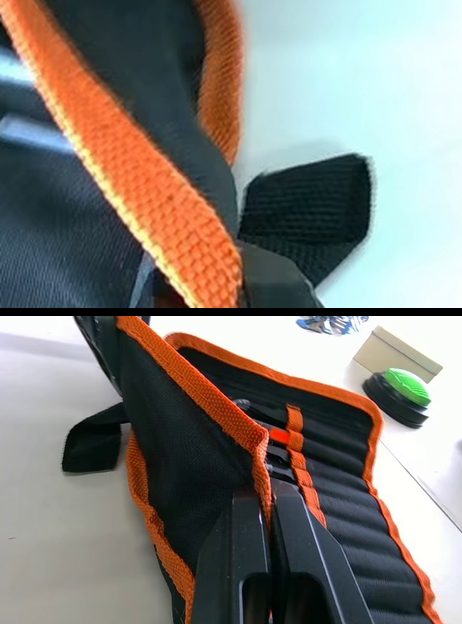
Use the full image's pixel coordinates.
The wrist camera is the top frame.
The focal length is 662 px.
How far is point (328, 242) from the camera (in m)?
0.12
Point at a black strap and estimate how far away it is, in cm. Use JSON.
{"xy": [302, 213], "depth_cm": 12.4}
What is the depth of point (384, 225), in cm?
12.6
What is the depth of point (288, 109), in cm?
14.0
